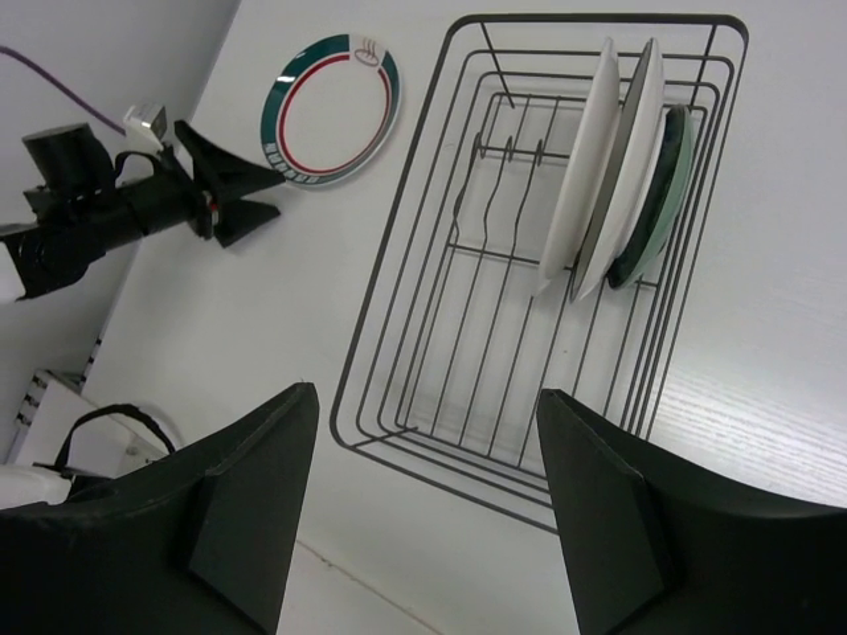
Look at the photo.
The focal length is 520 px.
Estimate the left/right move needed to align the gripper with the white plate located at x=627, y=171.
The left-right offset of the white plate located at x=627, y=171 with respect to the end effector is 13.0 cm to the right.
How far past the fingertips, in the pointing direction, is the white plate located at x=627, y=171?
Moving straight along its axis, the tool tip reaches the level of the white plate located at x=627, y=171 after 21.1 cm.
